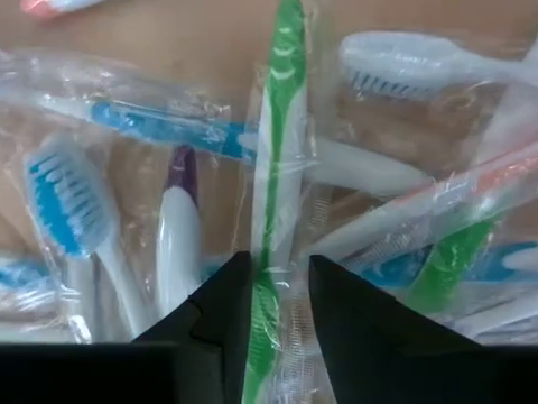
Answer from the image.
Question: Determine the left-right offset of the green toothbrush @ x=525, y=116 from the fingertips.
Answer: 60 mm right.

